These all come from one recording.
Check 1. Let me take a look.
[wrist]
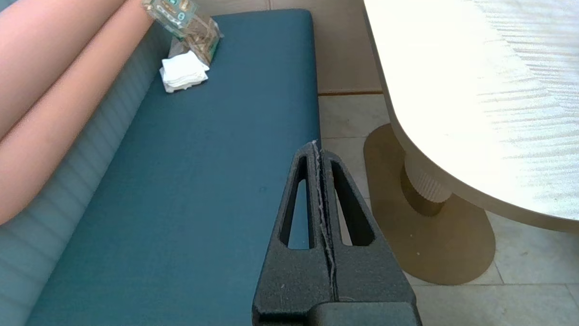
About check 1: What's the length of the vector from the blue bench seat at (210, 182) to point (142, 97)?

Somewhere around 41.0 centimeters.

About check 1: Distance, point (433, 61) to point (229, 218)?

I'd say 44.7 centimeters.

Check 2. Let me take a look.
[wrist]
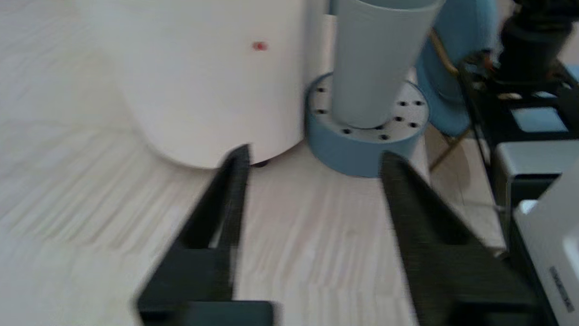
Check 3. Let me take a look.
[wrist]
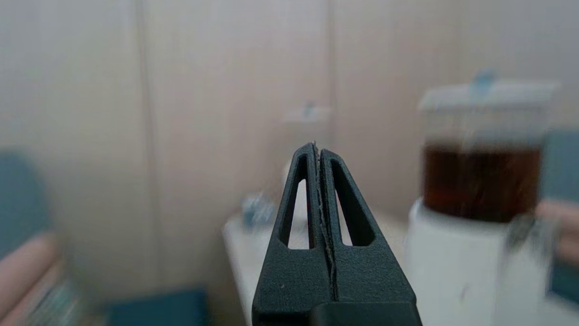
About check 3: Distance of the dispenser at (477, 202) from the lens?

Maybe 49.1 centimeters.

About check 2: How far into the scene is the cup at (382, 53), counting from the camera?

Somewhere near 24.2 centimeters.

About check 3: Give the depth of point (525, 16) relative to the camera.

142.9 centimeters from the camera.

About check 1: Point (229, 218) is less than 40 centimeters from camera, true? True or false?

False.

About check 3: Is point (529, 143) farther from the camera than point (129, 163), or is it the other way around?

point (129, 163)

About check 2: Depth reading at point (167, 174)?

Point (167, 174) sits about 34.1 centimeters away.

